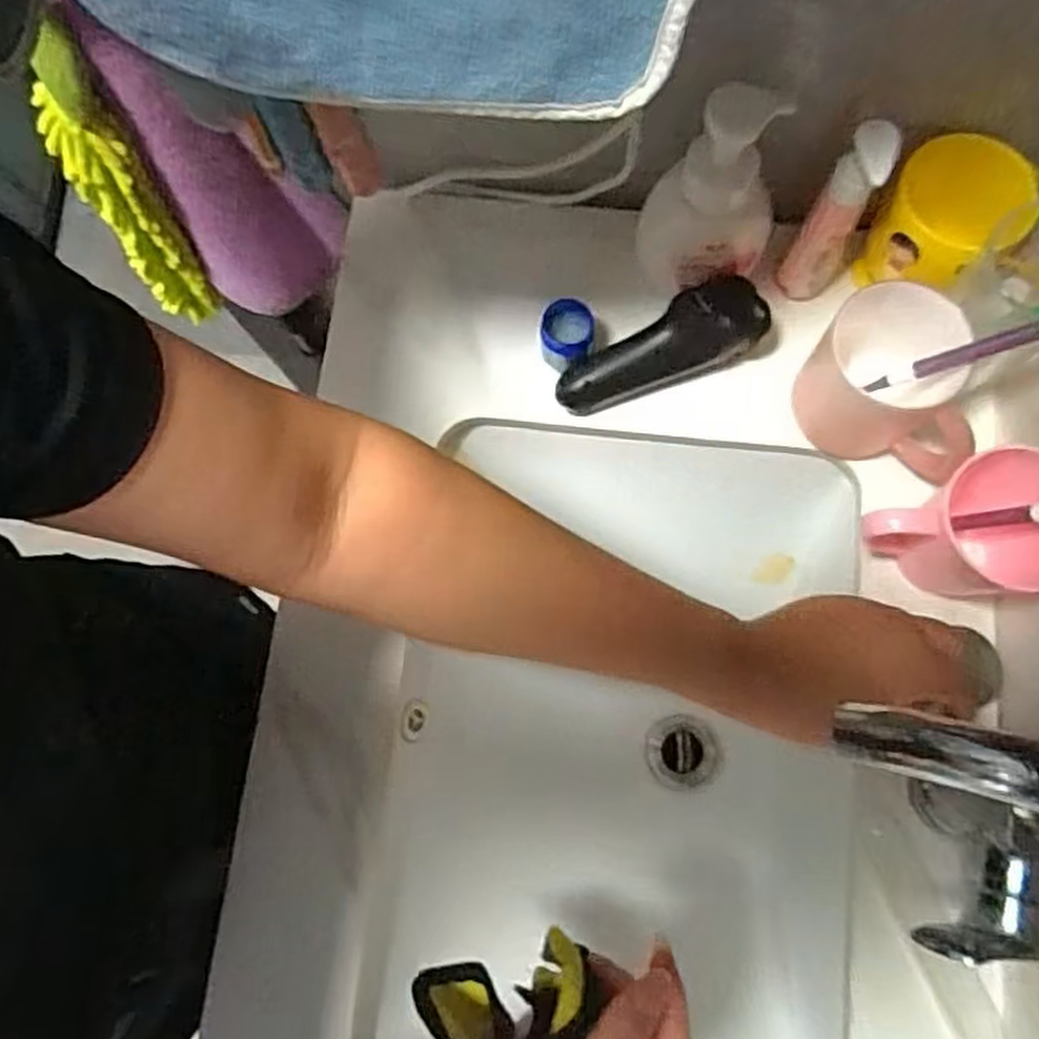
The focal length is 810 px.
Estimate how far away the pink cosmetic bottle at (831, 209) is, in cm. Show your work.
Endpoints: (891, 121), (792, 299)
Actual size ≈ 13.2 cm
Apparent size = √((891 − 792)² + (299 − 121)²) = 204 px
Depth = focal length × actual size / apparent size = 810 × 13.2 / 204 = 52.4 cm
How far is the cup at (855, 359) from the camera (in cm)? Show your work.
Endpoints: (922, 285), (924, 481)
Actual size ≈ 12.7 cm
Apparent size = √((924 − 922)² + (481 − 285)²) = 196 px
Depth = focal length × actual size / apparent size = 810 × 12.7 / 196 = 52.5 cm
